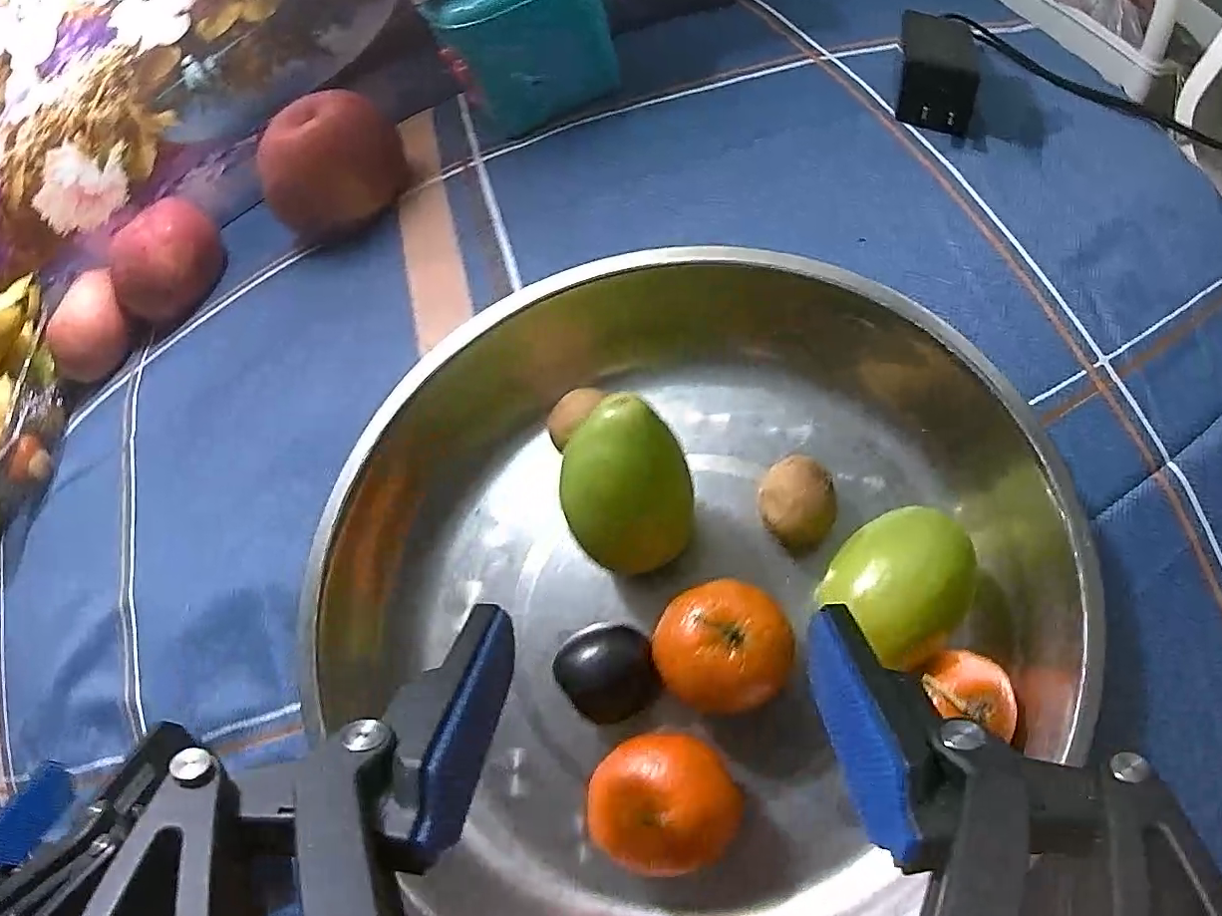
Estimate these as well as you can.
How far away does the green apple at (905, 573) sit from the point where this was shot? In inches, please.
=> 5.5
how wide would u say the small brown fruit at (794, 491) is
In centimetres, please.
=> 2.5
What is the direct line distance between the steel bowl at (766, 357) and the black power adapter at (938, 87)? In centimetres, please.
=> 17.0
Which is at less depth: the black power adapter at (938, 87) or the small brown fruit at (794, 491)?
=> small brown fruit
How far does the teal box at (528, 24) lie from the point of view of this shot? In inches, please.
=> 8.9
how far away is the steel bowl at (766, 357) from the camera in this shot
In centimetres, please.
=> 20.1
